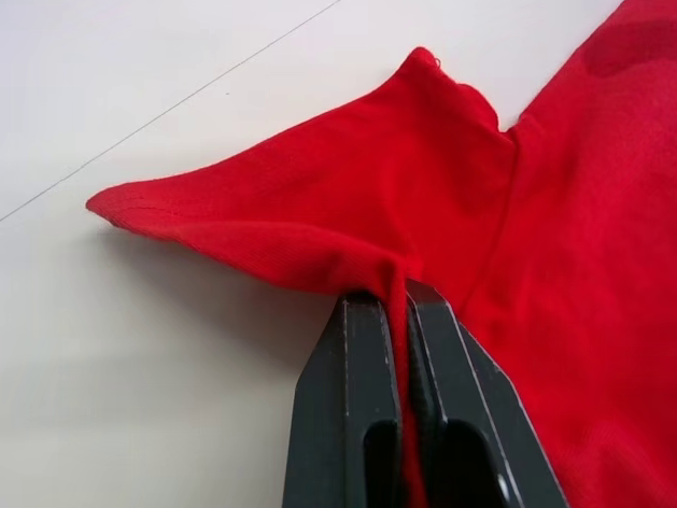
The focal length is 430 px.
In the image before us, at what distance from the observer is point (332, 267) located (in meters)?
0.083

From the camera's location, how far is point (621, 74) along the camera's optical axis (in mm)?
157

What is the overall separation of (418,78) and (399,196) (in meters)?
0.049

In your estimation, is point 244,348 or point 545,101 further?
point 545,101

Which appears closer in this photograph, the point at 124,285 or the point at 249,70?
the point at 124,285

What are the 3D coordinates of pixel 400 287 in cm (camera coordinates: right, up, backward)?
(1.1, -0.6, -7.4)

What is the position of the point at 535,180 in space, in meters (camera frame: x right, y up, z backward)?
(0.061, 0.023, -0.131)

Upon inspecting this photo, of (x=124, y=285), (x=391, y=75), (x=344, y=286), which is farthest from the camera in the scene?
(x=391, y=75)

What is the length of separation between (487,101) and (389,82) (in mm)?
35

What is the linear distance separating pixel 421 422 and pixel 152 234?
3.38 inches

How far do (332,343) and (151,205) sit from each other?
85mm

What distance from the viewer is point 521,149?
13.4cm

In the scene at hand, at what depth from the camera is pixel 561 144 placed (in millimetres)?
140

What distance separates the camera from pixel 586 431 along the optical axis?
0.087 m

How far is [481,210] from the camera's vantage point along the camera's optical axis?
0.410 ft

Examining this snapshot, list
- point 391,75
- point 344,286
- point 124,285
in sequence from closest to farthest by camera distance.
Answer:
point 344,286 → point 124,285 → point 391,75

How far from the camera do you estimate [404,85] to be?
0.482ft

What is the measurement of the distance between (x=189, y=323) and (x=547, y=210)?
105mm

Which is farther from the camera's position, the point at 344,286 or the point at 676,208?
the point at 676,208

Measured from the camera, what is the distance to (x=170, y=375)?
9.9 cm

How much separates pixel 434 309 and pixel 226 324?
0.054 metres

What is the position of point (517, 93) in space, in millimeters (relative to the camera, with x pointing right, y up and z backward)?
(66, 59, -155)

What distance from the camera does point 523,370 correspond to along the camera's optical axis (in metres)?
0.095
